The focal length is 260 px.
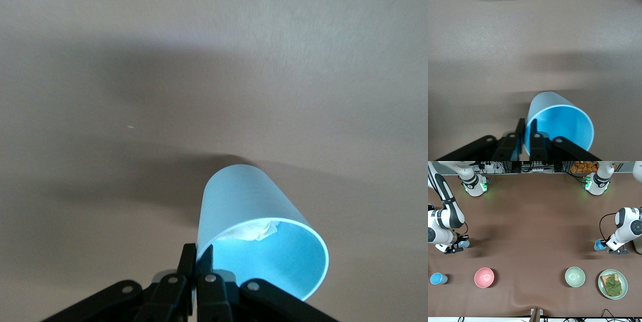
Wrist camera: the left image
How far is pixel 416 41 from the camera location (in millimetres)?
182

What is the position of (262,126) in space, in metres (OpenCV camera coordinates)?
(0.038, -0.029, 0.212)

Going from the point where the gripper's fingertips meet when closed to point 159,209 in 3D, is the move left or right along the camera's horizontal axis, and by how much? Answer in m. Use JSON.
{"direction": "left", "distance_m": 0.043}

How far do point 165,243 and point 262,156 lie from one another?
0.135m

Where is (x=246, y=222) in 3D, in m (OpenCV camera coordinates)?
(0.014, 0.028, 0.122)

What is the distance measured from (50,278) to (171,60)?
279mm

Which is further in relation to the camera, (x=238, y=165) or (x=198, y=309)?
(x=238, y=165)

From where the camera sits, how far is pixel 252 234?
19.8 cm

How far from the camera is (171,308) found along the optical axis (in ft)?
0.296

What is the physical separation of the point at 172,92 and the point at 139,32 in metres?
0.048

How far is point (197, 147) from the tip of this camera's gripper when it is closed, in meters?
0.092

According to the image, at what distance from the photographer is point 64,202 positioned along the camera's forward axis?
0.250 meters

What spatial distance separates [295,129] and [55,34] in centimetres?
19.7

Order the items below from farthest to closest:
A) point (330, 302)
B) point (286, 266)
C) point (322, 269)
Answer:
point (330, 302) > point (286, 266) > point (322, 269)

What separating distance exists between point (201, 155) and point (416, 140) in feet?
0.588

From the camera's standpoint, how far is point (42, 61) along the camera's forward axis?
0.197 metres

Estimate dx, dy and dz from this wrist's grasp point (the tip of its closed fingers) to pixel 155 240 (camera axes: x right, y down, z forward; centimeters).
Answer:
(-5.2, 2.0, 10.1)

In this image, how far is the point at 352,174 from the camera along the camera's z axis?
0.226 meters

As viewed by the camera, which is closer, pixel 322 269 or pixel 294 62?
pixel 322 269

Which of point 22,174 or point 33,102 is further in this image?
point 22,174

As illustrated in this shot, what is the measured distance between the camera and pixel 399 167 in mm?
222

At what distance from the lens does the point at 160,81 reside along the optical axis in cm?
20.0

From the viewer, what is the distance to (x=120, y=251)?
273mm

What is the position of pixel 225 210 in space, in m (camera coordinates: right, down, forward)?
(0.005, 0.027, 0.141)

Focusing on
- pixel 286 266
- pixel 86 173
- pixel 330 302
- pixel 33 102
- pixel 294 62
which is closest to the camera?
pixel 286 266

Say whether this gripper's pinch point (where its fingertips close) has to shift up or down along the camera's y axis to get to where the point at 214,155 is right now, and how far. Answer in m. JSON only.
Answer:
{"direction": "up", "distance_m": 0.066}

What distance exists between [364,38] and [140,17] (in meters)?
0.161
